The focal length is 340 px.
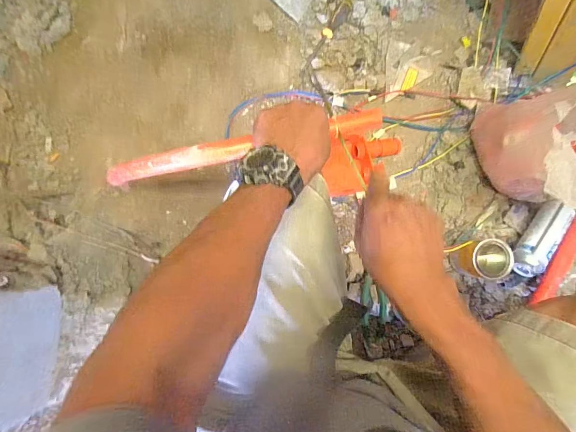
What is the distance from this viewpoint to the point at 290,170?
1.122ft

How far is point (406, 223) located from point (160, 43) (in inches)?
26.64

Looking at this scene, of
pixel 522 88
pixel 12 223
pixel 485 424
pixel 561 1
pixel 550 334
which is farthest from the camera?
pixel 522 88

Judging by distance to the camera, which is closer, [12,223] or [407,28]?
[12,223]

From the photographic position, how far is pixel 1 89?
2.607 ft

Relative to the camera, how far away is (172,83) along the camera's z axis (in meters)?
0.743

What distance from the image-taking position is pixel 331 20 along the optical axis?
83.4cm

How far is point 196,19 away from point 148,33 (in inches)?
4.11

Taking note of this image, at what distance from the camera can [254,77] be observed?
77.9 cm

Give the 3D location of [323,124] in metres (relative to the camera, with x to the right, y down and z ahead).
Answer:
(0.042, -0.109, 0.401)

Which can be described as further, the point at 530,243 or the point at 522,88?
the point at 522,88

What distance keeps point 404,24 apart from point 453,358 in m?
0.845

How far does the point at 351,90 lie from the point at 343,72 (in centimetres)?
4.9

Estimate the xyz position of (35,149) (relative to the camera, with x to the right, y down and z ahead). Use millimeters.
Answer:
(-552, -145, 769)

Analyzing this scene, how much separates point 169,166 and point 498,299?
746 millimetres

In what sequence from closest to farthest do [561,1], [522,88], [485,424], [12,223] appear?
[485,424]
[561,1]
[12,223]
[522,88]

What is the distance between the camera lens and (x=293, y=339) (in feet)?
1.365

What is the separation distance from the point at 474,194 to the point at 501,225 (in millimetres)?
95

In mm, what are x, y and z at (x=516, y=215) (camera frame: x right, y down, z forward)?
(539, -2, 773)

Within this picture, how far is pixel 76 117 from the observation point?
759mm

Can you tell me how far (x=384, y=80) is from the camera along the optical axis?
0.800 m

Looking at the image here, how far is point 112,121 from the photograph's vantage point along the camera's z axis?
0.739 metres

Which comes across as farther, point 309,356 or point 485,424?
point 309,356
